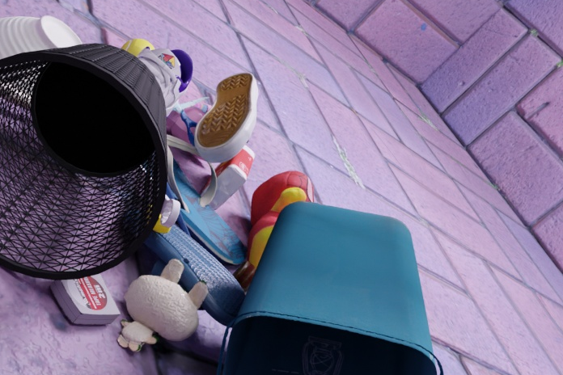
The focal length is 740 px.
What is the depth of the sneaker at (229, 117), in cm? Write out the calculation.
Edge pixels: (252, 75), (207, 161)
Physical size parallel to the image plane ≈ 14.8 cm
Size in pixels = √((252 - 207)² + (161 - 75)²) = 97 px
Distance from the camera = focal length × physical size / size in pixels = 740 × 14.8 / 97 = 112.9 cm
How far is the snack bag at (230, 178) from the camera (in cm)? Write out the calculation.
Edge pixels: (199, 202), (254, 152)
Physical size parallel to the image plane ≈ 11.3 cm
Size in pixels = √((254 - 199)² + (202 - 152)²) = 74 px
Distance from the camera = focal length × physical size / size in pixels = 740 × 11.3 / 74 = 113.0 cm
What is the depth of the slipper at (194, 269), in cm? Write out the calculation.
Edge pixels: (146, 240), (242, 302)
Physical size parallel to the image plane ≈ 13.5 cm
Size in pixels = √((242 - 146)² + (302 - 240)²) = 114 px
Distance from the camera = focal length × physical size / size in pixels = 740 × 13.5 / 114 = 87.6 cm
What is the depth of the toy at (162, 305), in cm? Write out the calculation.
Edge pixels: (173, 258), (173, 341)
Physical size parallel to the image plane ≈ 8.7 cm
Size in pixels = 341 - 258 = 83 px
Distance from the camera = focal length × physical size / size in pixels = 740 × 8.7 / 83 = 77.6 cm
